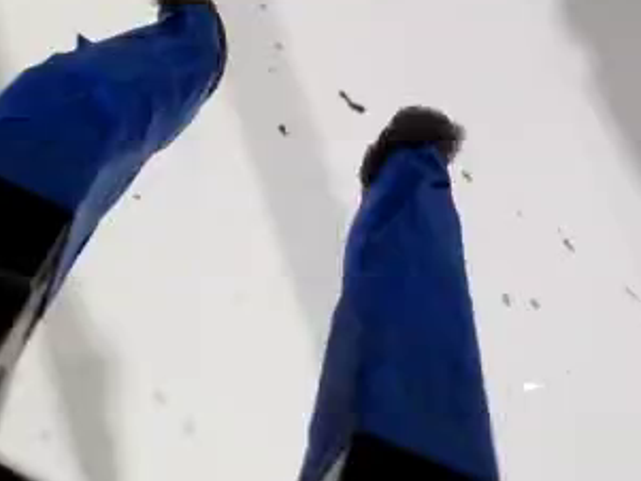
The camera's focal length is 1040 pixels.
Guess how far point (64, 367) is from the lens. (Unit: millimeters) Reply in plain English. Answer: The distance from the camera to point (64, 367) is 435 mm.
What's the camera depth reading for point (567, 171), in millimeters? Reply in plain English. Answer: Relative to the camera, point (567, 171) sits at a depth of 269 mm.
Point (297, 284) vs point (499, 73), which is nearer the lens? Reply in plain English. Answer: From the camera's viewpoint, the closer of point (297, 284) and point (499, 73) is point (499, 73).
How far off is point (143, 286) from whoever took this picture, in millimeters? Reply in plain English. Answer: From where the picture was taken, point (143, 286) is about 393 mm away.
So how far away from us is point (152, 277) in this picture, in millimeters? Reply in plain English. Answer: Point (152, 277) appears at a camera distance of 389 mm.
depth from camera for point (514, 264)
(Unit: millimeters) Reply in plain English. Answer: The camera is separated from point (514, 264) by 287 mm.
